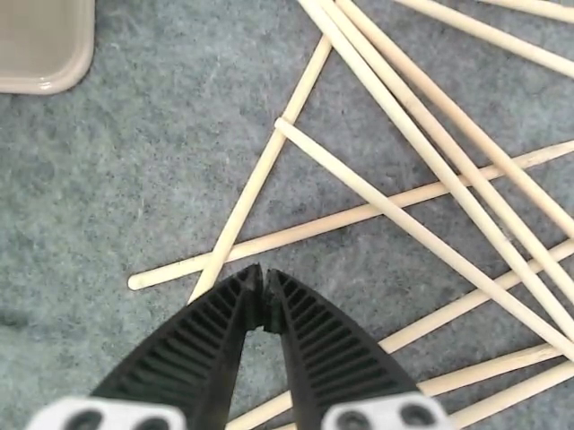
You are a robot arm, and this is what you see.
<question>Estimate the distance from the camera to the basket at (40, 46). Round it.</question>
<answer>6 inches.</answer>
<question>how far away is the scattered wooden chopsticks at (404, 219) from the camera in this shot
Round it.</question>
<answer>6 inches.</answer>
<question>please estimate depth for the point at (56, 266)
Round it.</question>
<answer>6 inches.</answer>
<question>How far into the scene is the point at (232, 173), counting from the camera? Round it.</question>
<answer>6 inches.</answer>
<question>Estimate how far from the lens the point at (199, 266) is. Round it.</question>
<answer>6 inches.</answer>
<question>How far away from the viewer does the point at (63, 184) sit? Round it.</question>
<answer>6 inches.</answer>
<question>does the point at (230, 205) exceed 3 inches in distance from the camera</question>
<answer>Yes.</answer>
<question>What is the depth value of the point at (408, 370)? Round it.</question>
<answer>6 inches.</answer>
